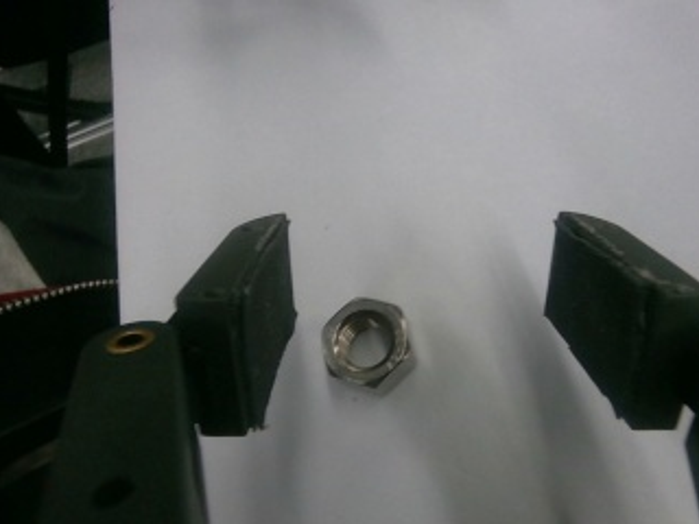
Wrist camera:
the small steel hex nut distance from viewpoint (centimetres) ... 11.7
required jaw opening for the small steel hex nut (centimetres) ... 2.1
